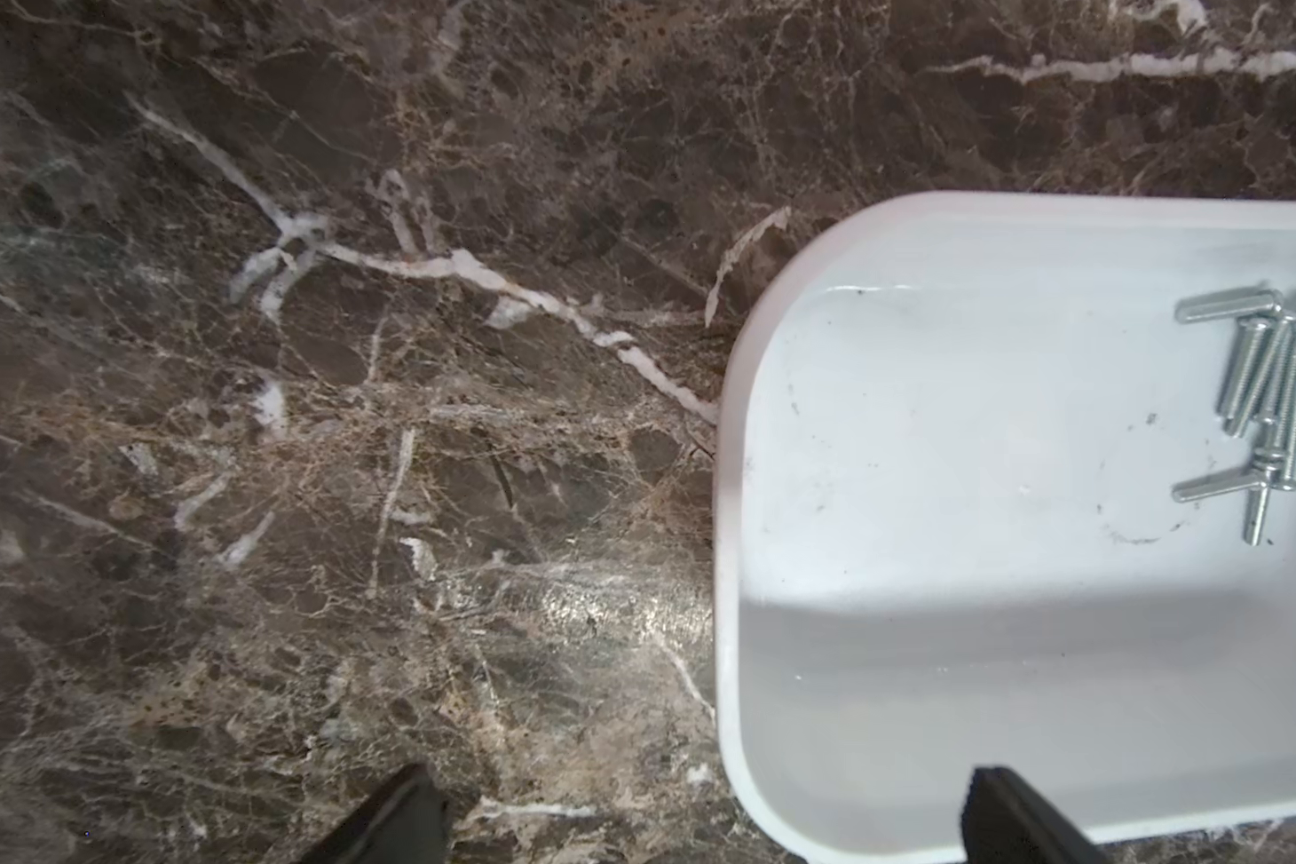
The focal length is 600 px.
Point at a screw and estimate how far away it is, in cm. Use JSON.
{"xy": [1253, 299], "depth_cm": 20.9}
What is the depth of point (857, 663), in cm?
22.2
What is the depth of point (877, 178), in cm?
18.5
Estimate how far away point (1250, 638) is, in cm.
23.6
